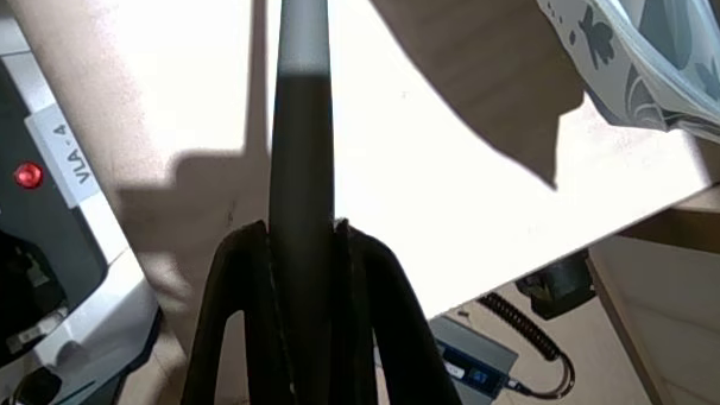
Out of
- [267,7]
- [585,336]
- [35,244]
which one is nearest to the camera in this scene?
[267,7]

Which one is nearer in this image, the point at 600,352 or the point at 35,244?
the point at 35,244

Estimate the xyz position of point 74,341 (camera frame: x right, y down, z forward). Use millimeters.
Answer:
(-318, 154, 812)

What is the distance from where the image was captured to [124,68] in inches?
11.21

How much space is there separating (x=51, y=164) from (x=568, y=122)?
0.64 meters

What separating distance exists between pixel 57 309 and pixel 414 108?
69.5 centimetres

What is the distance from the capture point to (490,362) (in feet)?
3.71

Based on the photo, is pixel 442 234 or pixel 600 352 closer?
pixel 442 234

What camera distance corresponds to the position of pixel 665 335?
42.45 inches

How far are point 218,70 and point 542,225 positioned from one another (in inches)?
5.48

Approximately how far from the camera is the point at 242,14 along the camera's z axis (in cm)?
29.0

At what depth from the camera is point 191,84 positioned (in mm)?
288

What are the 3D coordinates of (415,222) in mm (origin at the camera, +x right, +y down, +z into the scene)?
(20, 8, 306)

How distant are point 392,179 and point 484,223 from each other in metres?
0.04

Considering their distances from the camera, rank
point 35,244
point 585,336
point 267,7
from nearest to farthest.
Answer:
point 267,7 → point 35,244 → point 585,336

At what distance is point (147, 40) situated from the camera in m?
0.28

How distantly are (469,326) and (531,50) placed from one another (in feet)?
2.98

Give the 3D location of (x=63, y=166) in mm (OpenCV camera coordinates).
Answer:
(-321, -40, 802)

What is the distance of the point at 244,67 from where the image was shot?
291 mm

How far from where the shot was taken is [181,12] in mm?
286

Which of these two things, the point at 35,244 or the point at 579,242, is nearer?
the point at 579,242

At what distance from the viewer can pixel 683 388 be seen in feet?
3.66

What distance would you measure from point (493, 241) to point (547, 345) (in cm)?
95.8
